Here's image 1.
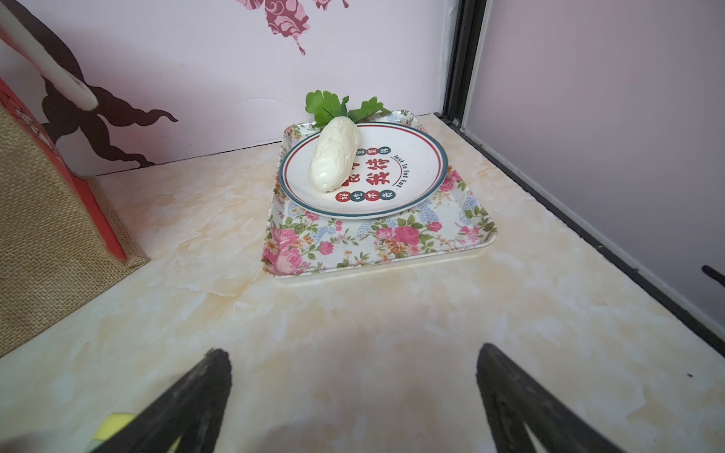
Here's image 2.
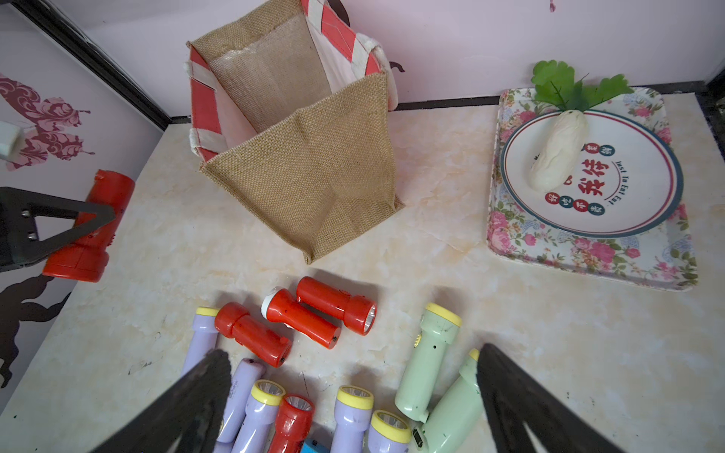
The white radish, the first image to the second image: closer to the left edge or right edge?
right edge
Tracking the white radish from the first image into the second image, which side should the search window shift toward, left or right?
right
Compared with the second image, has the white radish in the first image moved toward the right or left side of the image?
left
